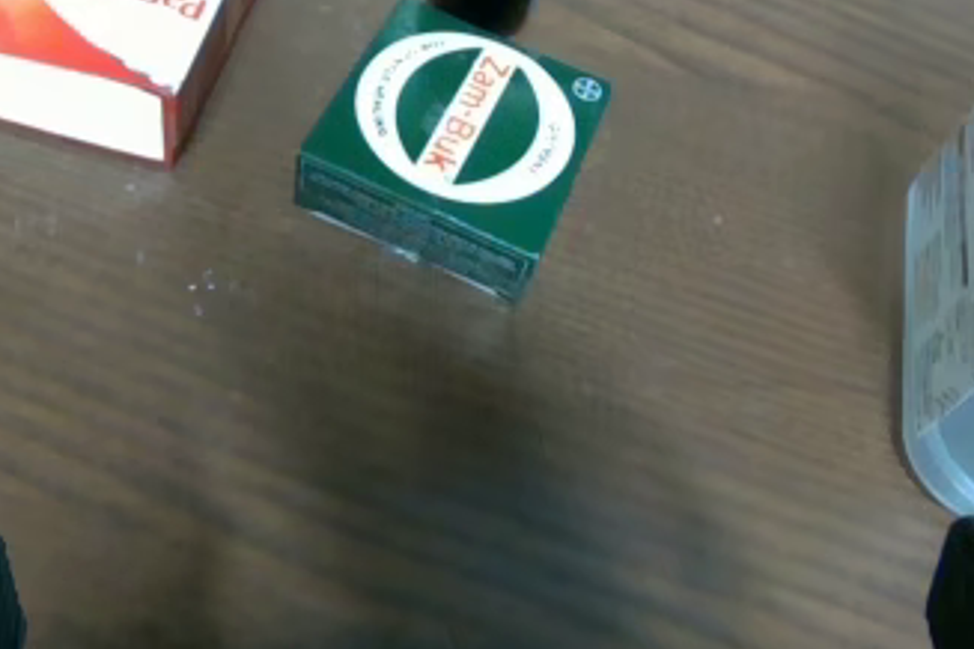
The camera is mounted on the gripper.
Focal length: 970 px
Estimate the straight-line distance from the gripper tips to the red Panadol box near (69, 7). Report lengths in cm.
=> 18.8
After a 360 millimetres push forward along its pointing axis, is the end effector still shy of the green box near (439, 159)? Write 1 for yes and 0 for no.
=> 0
